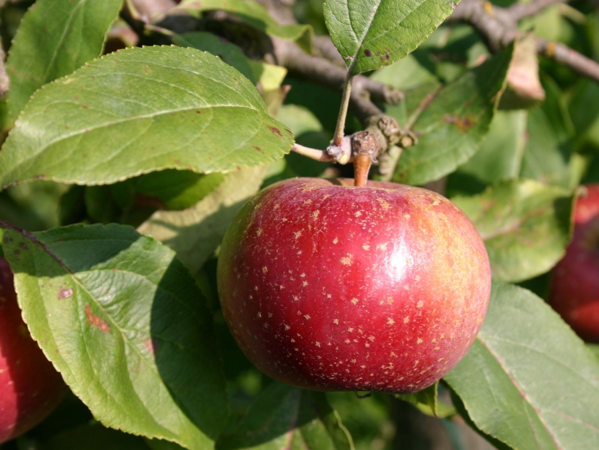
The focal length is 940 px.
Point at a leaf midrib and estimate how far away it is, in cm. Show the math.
Pixel: (108, 317)
Opposite edges: (15, 229), (205, 436)
Size in the image = sqrt((205 - 15)**2 + (436 - 229)**2) = 281 px
Physical size ~ 7.8 cm
Distance from the camera = focal length * physical size / size in the image = 940 * 7.8 / 281 = 26.1 cm
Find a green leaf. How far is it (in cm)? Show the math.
Pixel: (454, 122)
Opposite edges: (406, 182), (512, 47)
Size in the image = sqrt((512 - 406)**2 + (182 - 47)**2) = 172 px
Physical size ~ 5.8 cm
Distance from the camera = focal length * physical size / size in the image = 940 * 5.8 / 172 = 31.7 cm
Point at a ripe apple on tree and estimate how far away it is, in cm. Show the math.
Pixel: (354, 284)
Opposite edges: (217, 272), (488, 296)
Size in the image = sqrt((488 - 217)**2 + (296 - 272)**2) = 272 px
Physical size ~ 6.9 cm
Distance from the camera = focal length * physical size / size in the image = 940 * 6.9 / 272 = 23.8 cm
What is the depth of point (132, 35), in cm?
33.6
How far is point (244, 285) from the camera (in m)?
0.24
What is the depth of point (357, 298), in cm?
23.4
